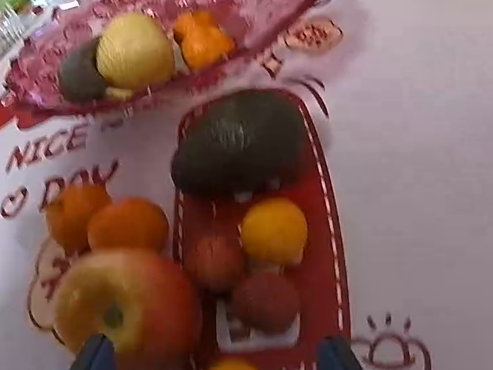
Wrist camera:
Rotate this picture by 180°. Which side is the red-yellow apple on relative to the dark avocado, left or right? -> Right
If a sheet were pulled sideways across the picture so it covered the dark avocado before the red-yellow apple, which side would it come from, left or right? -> Right
